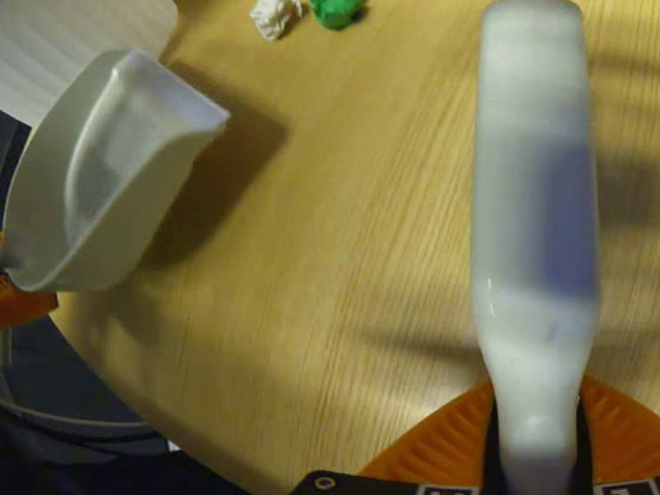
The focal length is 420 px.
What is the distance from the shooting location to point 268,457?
0.219 m

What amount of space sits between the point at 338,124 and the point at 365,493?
0.639ft

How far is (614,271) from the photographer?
0.138m

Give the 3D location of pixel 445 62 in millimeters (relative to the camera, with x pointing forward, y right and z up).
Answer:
(192, 55, 112)

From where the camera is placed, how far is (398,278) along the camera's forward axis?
18.7 cm

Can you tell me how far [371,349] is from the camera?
190mm

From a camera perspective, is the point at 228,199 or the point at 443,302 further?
the point at 228,199

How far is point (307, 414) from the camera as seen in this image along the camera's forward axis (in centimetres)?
20.6

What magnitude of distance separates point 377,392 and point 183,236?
0.539 ft

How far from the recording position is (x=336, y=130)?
21.7cm

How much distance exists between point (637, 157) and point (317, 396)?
8.18 inches

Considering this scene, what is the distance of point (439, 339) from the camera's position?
0.175m

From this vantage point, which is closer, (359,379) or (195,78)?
(359,379)

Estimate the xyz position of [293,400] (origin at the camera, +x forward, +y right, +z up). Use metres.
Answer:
(0.210, -0.028, -0.091)

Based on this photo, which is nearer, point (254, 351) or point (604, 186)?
point (604, 186)

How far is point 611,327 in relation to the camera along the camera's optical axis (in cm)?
13.7

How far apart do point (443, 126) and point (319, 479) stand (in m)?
0.176
